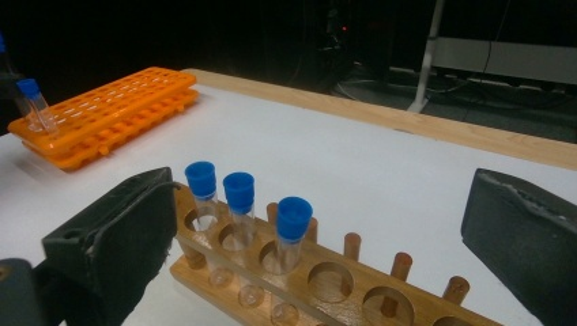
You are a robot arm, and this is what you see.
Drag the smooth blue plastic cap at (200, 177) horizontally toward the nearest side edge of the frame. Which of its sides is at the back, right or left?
right

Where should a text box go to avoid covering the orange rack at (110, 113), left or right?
right

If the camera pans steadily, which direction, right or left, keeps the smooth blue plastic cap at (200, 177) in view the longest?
left

